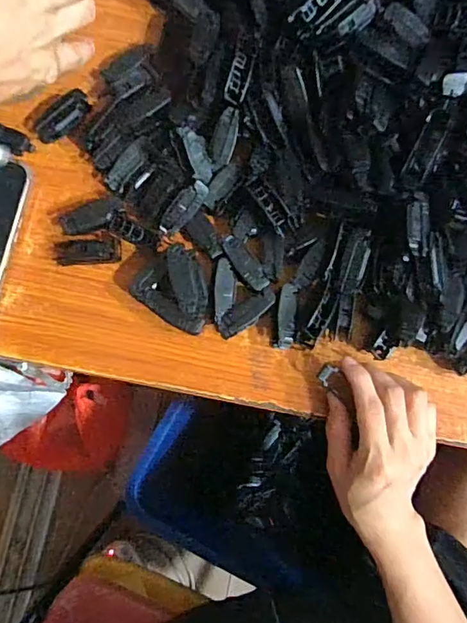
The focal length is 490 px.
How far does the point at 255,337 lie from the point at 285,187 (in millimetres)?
117

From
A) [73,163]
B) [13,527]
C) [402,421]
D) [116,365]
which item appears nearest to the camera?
[402,421]

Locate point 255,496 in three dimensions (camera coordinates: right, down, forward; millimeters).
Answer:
(37, 314, 807)

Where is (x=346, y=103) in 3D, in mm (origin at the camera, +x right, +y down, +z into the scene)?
(81, -149, 355)

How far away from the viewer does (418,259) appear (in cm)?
34.0

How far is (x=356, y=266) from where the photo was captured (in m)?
0.355

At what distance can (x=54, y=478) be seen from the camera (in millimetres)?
900

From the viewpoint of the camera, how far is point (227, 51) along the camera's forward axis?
384mm

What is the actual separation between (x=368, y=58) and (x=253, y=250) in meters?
0.155

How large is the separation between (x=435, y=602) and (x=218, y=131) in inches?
15.15

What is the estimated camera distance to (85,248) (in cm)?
38.1

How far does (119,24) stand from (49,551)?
33.12 inches

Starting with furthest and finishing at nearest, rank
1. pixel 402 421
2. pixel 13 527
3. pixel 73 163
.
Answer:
pixel 13 527 > pixel 73 163 > pixel 402 421

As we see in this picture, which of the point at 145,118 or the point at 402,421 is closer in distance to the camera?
the point at 402,421

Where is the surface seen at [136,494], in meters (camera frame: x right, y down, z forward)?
(-0.126, 0.239, 0.630)

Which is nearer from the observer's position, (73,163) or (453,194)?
(453,194)

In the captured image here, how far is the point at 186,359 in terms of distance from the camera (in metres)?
0.374

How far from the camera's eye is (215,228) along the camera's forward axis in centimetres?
38.2

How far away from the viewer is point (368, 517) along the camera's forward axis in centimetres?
33.8

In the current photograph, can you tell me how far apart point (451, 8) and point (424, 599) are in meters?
0.412

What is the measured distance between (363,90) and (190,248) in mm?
168

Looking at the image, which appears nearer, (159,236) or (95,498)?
(159,236)

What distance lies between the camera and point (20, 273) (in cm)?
38.8
